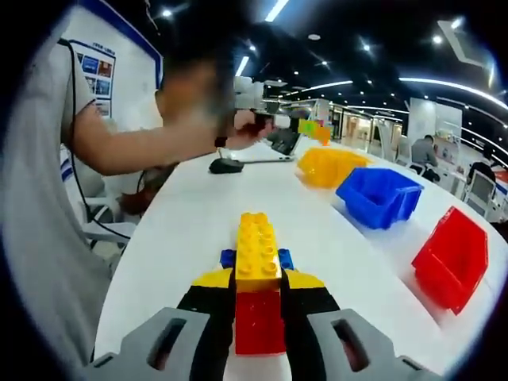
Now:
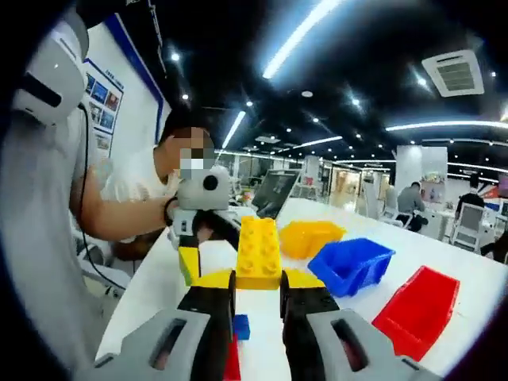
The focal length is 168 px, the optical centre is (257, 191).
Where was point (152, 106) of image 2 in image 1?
[148, 64]
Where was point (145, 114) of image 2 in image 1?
[142, 72]
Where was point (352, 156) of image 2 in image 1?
[363, 102]
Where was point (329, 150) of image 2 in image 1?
[339, 94]
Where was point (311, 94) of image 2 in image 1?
[318, 38]
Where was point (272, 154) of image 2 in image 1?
[280, 97]
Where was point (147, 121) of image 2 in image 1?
[145, 78]
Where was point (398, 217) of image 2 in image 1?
[411, 167]
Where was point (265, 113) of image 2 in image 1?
[270, 56]
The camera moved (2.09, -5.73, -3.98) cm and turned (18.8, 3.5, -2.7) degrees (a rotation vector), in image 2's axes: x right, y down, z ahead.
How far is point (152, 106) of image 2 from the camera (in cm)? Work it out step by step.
Same point in image 1: (148, 64)
Lens distortion: too large to triangulate
Estimated depth ≈ 237.0 cm
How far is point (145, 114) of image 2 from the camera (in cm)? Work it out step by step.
Same point in image 1: (142, 72)
Lens distortion: too large to triangulate
Estimated depth ≈ 219.9 cm
